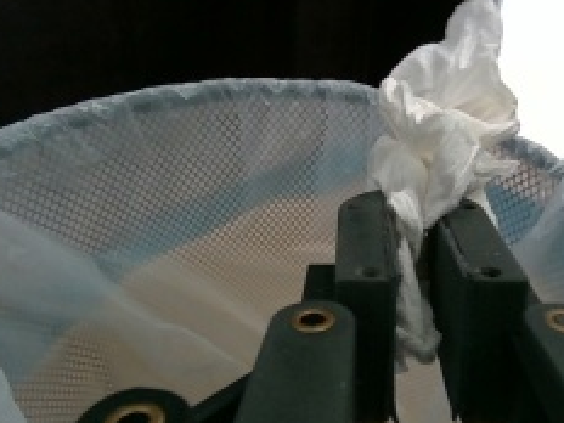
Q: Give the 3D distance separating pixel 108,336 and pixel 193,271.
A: Straight-line distance, pixel 108,336 to pixel 193,271: 4.9 cm.
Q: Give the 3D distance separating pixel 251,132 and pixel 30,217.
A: Straight-line distance, pixel 251,132 to pixel 30,217: 9.8 cm.
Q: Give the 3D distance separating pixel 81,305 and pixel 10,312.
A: Straight-line distance, pixel 81,305 to pixel 10,312: 2.8 cm.
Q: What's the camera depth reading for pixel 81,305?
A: The camera is separated from pixel 81,305 by 23.8 cm.
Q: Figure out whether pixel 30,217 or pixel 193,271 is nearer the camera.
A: Comparing pixel 193,271 with pixel 30,217, the nearer to the camera is pixel 30,217.
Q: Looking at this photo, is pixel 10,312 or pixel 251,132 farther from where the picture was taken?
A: Between pixel 251,132 and pixel 10,312, the one that lies farther from the camera is pixel 251,132.
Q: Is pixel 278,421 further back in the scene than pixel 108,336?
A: no
